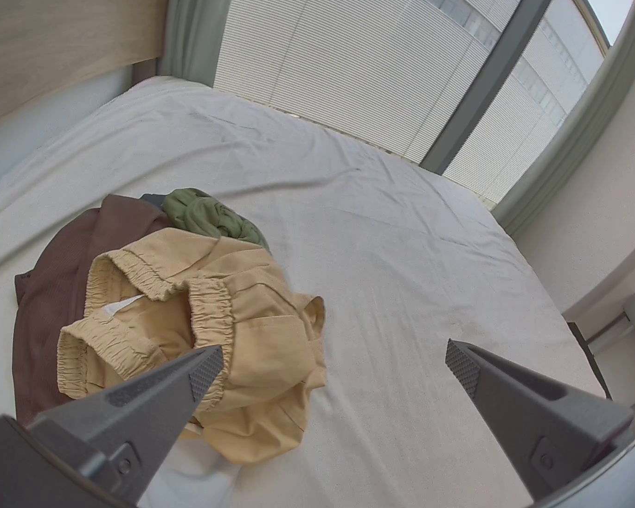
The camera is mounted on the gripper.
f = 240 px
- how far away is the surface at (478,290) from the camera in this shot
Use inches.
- 24.5 inches
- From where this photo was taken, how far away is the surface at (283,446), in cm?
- 20.0 centimeters
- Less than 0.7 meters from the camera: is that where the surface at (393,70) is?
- no
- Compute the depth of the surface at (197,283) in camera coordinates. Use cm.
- 17.2 centimeters
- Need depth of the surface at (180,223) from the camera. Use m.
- 0.318 meters
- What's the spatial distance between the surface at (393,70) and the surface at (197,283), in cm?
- 137.2 centimeters
